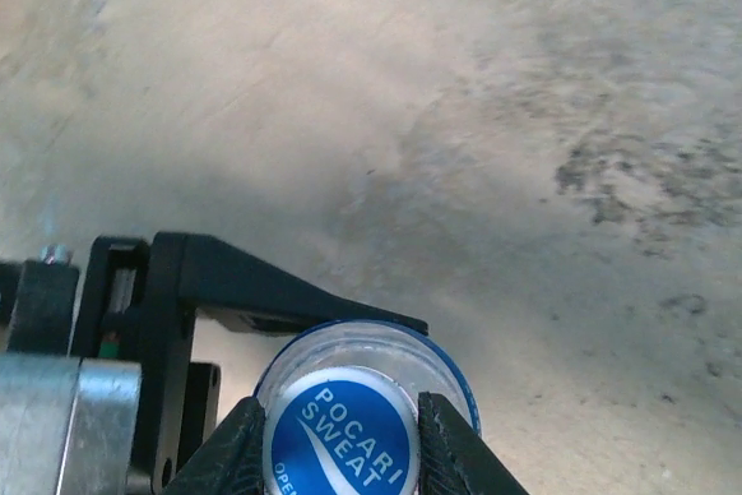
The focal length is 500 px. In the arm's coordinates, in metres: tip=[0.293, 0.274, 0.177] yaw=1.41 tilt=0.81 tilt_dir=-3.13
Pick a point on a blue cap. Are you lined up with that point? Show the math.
Blue cap: pixel (338, 466)
Spot straight below the gripper: (343, 422)
Offset right in the image ≈ 0.001 m
Offset up in the image ≈ -0.007 m
Image right, in the arm's axes = (cos(yaw), sin(yaw)) = (cos(1.41), sin(1.41)) = (0.160, 0.987)
Image up, in the arm's axes = (-sin(yaw), cos(yaw)) = (-0.987, 0.160)
Move = offset right × image right + offset up × image up = 0.001 × (0.160, 0.987) + (-0.007) × (-0.987, 0.160) = (0.007, 0.000) m
Target = tip + move = (0.293, 0.274) + (0.007, 0.000) = (0.300, 0.274) m
Distance to move = √(0.007² + 0.000²) = 0.007 m
Lined up (within 0.02 m)? 0.007 < 0.02, so yes
